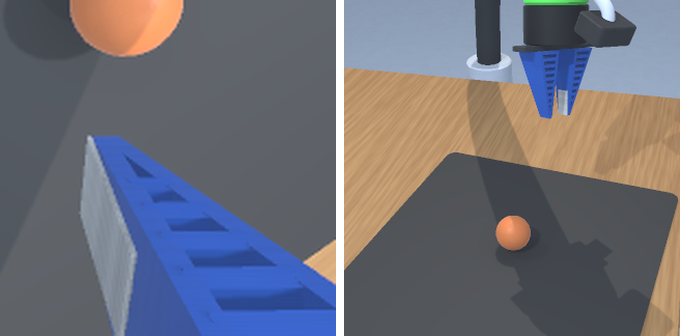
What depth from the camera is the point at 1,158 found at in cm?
26.3

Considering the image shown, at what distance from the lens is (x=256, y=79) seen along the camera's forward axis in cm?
31.4

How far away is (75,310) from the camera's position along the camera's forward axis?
0.307m

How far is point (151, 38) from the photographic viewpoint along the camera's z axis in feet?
0.775

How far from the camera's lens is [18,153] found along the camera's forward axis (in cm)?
26.7
